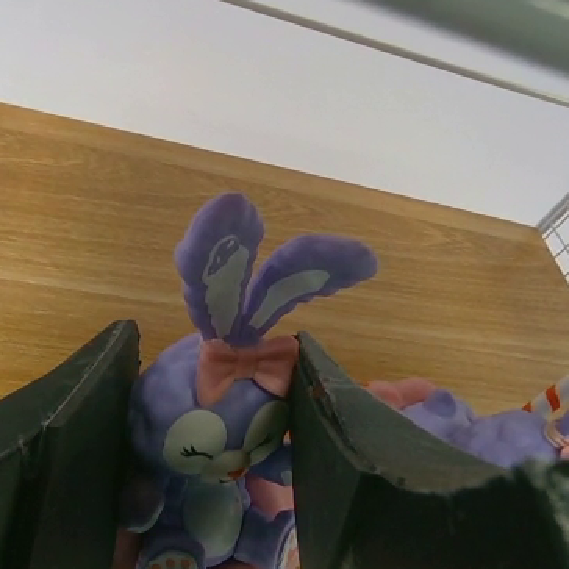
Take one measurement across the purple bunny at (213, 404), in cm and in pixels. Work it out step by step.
Real span ≈ 3.2 cm
Edges: (136, 381), (287, 426)
Span in the image = √((287 − 136)² + (426 − 381)²) = 158 px
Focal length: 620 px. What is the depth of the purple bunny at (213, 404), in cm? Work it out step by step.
Distance = focal length × real span ÷ span in the image = 620 × 3.2 ÷ 158 = 12.6 cm
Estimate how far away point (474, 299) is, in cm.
27.0
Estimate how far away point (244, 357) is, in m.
0.122
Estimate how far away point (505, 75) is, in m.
0.258
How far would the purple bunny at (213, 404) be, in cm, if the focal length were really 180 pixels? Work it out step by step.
Distance = focal length × real span ÷ span in the image = 180 × 3.2 ÷ 158 = 3.6 cm
